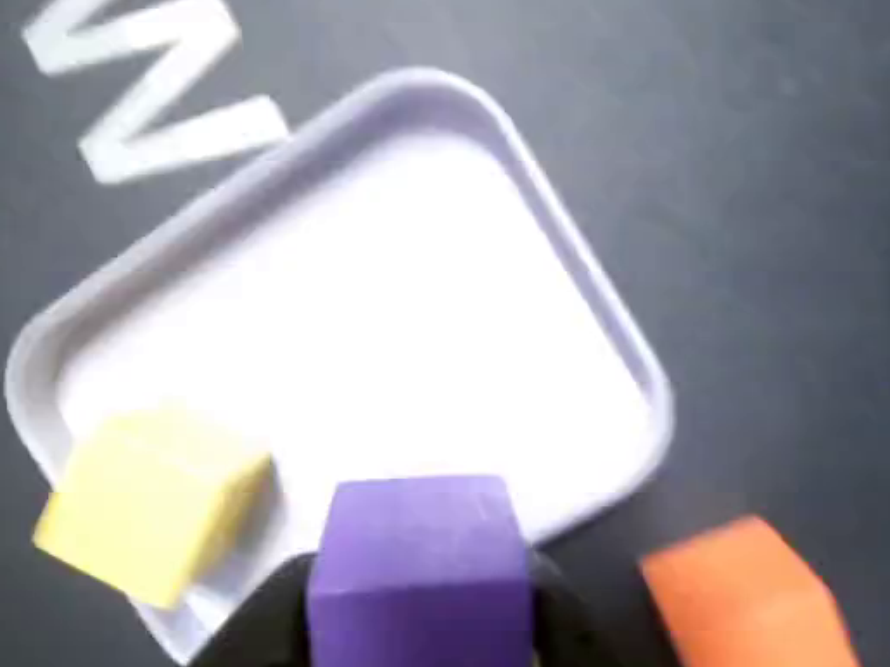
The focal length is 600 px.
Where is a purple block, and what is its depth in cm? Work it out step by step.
Position in the image: (419, 586)
Endpoints: (308, 609), (529, 609)
Apparent size = 529 − 308 = 221 px
True size ≈ 3.2 cm
Distance = focal length × true size ÷ apparent size = 600 × 3.2 ÷ 221 = 8.7 cm
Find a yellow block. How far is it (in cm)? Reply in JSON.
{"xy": [149, 503], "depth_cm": 9.8}
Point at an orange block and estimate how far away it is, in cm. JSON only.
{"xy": [752, 619], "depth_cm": 9.6}
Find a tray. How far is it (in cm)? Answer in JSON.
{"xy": [384, 301], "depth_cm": 12.0}
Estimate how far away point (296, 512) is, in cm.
12.7
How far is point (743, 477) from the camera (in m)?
0.121
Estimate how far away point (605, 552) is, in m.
0.126
